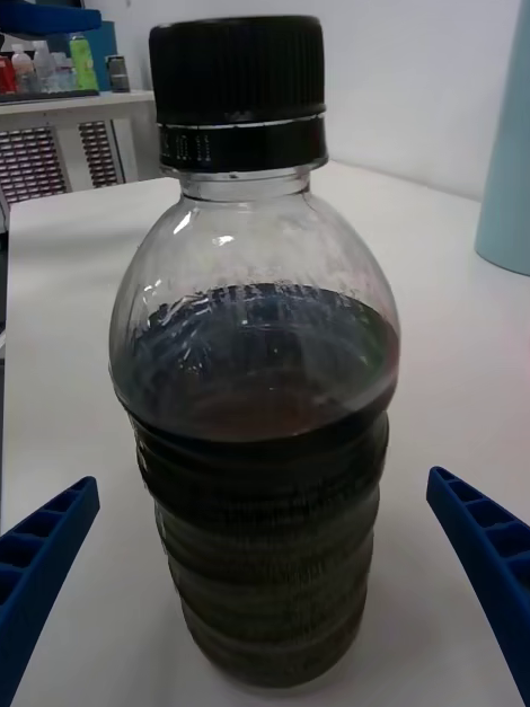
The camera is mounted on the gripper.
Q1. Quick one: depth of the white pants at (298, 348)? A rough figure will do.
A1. no white pants in this image

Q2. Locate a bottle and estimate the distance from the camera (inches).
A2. (259, 424), 3 inches

